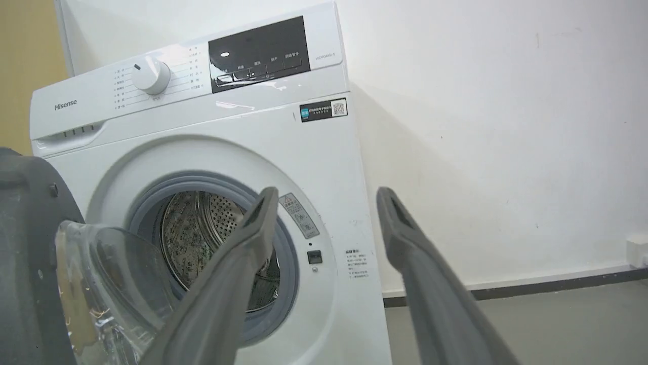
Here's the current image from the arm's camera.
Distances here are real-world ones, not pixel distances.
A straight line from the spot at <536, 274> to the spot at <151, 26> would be 160.5 centimeters long.
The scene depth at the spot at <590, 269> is 81.5 centimeters.
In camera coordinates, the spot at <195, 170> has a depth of 41.5 centimeters.
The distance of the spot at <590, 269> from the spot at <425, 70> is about 90.3 centimeters.
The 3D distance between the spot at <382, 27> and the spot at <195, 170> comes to 68.6 centimeters.
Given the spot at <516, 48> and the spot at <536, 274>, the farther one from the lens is the spot at <536, 274>.
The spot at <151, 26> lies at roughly 83.0 centimeters from the camera.
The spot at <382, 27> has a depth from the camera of 74.7 centimeters.
